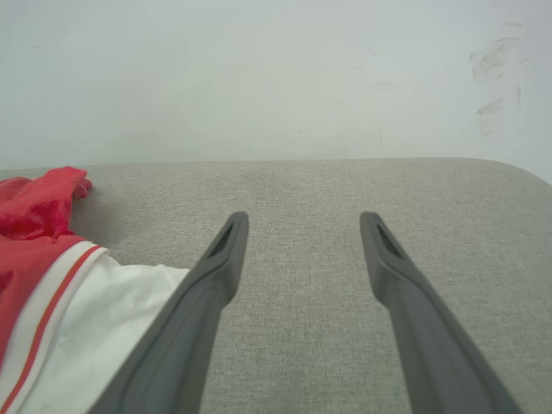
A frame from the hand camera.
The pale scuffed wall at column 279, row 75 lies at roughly fifty-two centimetres from the camera.
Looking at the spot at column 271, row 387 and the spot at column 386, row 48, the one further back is the spot at column 386, row 48.
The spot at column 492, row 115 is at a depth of fifty-one centimetres.
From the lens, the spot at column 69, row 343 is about sixteen centimetres away.
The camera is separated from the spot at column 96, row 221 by twenty-nine centimetres.
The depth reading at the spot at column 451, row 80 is forty-nine centimetres.
